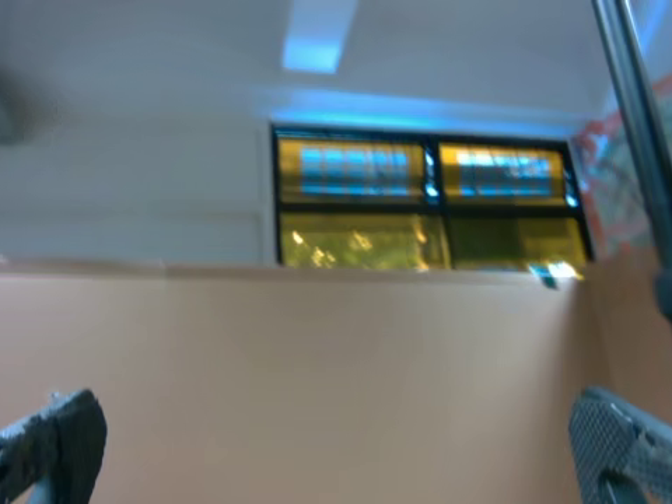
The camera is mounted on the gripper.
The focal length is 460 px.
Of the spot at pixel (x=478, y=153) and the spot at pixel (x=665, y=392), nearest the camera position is the spot at pixel (x=665, y=392).
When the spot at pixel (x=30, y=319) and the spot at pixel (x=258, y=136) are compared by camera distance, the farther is the spot at pixel (x=258, y=136).
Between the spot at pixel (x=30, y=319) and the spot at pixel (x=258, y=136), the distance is 200 centimetres.
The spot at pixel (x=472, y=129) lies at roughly 294 centimetres from the camera.
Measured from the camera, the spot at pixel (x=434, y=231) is 282 centimetres away.
